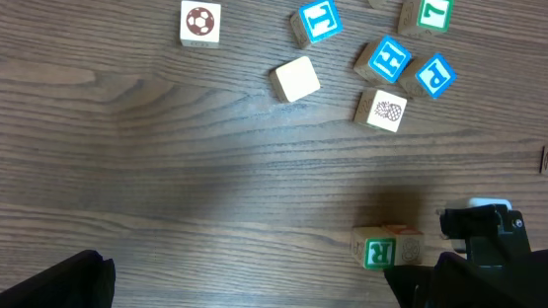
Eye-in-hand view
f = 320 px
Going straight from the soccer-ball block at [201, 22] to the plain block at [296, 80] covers 8.7 centimetres.
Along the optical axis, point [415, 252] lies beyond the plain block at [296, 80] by 4.0 centimetres.
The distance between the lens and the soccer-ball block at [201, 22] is 24.8 centimetres.
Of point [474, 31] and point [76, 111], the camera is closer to point [76, 111].
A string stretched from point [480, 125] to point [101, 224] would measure 38.3 centimetres.
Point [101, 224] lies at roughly 28.1 centimetres from the camera.
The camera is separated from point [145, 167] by 28.2 centimetres.
